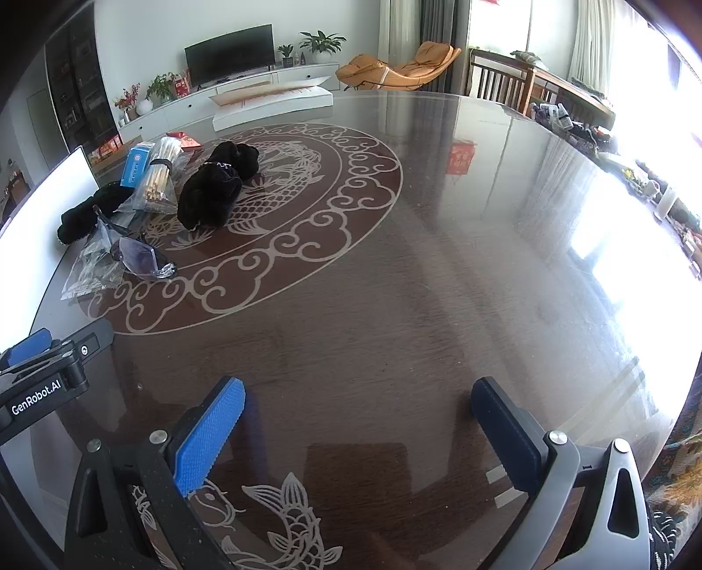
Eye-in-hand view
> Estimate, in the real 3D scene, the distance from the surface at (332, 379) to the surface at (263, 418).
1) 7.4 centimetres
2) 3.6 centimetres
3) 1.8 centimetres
2
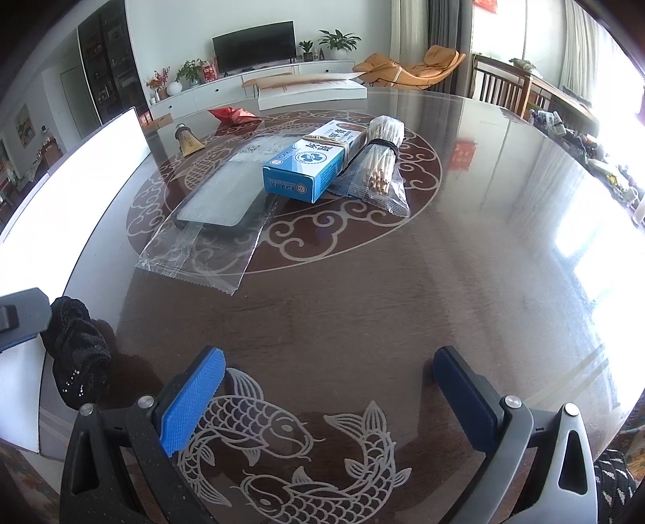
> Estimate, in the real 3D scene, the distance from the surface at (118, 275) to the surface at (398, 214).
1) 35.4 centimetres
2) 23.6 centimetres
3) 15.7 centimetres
2
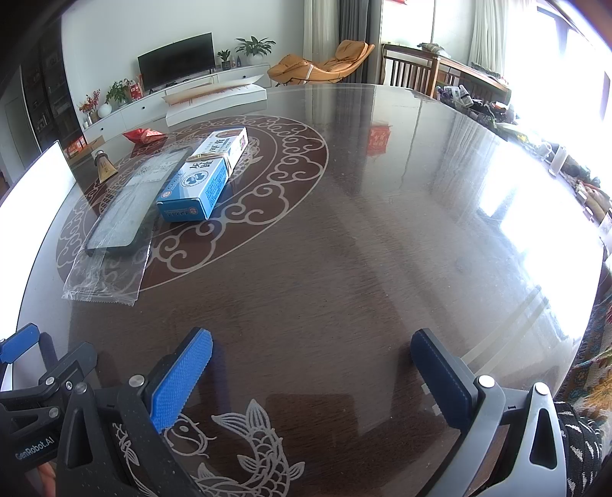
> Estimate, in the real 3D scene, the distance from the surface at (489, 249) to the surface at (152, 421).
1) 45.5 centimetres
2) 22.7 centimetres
2
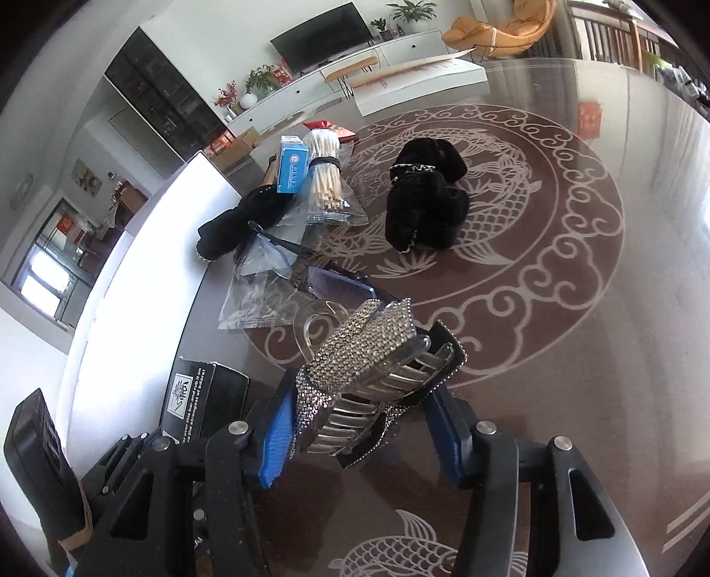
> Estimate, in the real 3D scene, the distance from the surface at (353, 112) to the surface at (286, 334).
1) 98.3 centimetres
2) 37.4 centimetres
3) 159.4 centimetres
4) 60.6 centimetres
2
